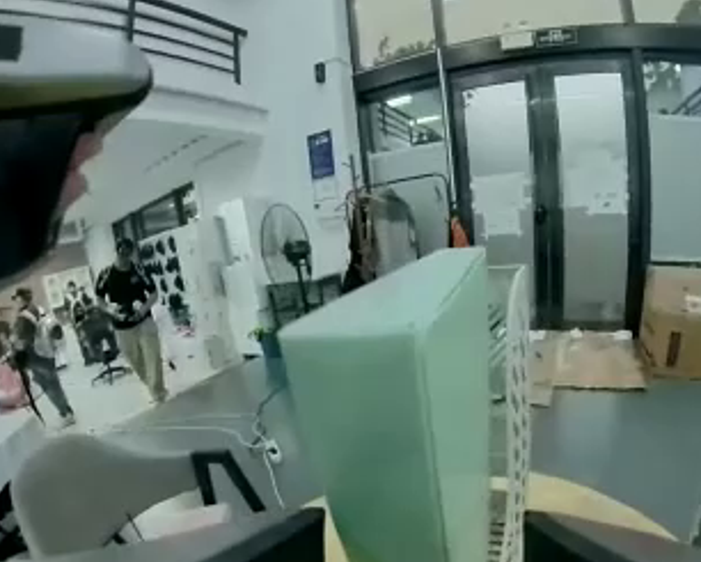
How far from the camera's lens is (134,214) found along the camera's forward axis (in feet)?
19.88

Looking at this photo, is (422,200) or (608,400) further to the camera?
(422,200)

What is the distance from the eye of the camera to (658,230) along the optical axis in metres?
2.07

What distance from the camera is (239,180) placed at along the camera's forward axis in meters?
3.96

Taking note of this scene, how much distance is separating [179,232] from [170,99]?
1.57 meters

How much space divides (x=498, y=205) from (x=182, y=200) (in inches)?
171.11

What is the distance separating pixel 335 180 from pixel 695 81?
10.369 feet

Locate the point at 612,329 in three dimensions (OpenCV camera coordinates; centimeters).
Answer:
(217.2, 33.2, 234.0)

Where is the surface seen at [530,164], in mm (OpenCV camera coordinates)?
(1405, -1007, 2558)

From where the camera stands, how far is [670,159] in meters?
1.95

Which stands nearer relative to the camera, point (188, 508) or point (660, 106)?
point (188, 508)

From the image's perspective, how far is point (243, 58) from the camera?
3.63m

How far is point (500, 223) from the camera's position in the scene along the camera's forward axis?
109.42 inches

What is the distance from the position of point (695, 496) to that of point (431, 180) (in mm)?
2889

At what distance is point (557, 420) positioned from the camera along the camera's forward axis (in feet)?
4.81

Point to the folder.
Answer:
(402, 439)

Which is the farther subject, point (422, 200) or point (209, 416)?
point (422, 200)

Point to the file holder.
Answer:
(489, 526)

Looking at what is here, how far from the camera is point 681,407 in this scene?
4.036 ft
